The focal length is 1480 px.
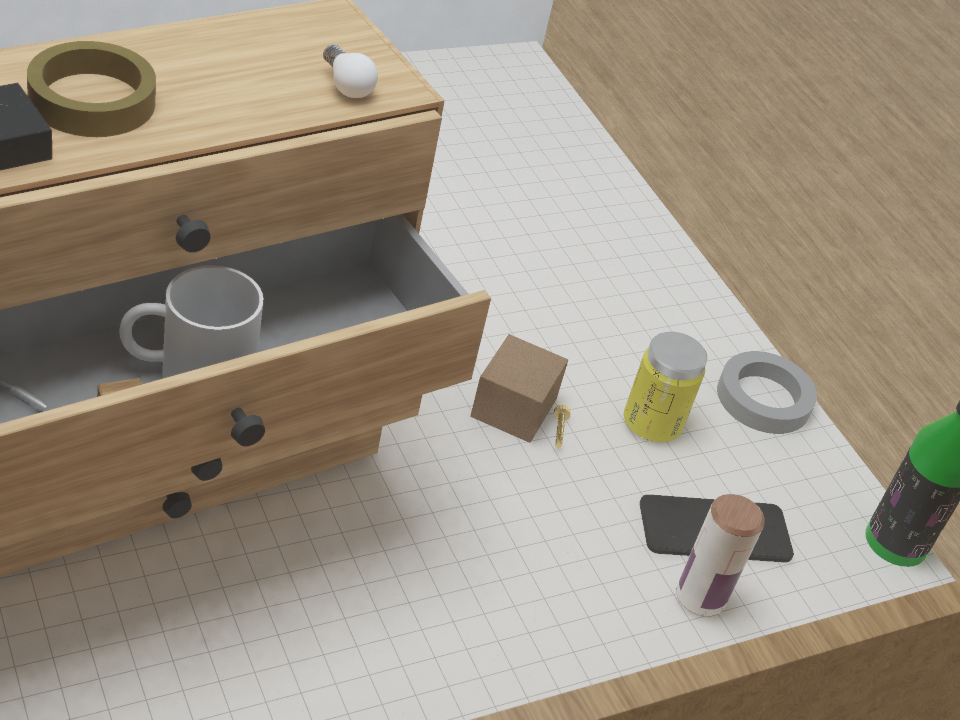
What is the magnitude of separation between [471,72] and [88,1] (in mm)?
552

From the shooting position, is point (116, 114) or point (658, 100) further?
point (658, 100)

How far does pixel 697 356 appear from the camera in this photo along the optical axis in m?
1.60

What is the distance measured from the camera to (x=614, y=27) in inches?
141.80

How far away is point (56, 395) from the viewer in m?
1.24

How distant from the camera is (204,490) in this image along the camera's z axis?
4.728 feet

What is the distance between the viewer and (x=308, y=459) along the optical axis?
1500 millimetres

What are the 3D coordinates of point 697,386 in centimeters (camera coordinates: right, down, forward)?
(23.6, 2.9, 160.5)

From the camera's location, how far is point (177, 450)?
3.898 ft

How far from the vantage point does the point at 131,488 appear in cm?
129.3

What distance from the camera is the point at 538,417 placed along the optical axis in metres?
1.60

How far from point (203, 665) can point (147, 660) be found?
5.0 cm

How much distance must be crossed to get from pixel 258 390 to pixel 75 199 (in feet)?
0.68

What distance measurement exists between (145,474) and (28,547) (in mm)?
237

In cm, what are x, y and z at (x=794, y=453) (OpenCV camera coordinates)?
(35.8, 10.6, 168.3)

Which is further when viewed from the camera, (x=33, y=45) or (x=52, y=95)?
(x=33, y=45)

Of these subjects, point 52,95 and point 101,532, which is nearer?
point 52,95
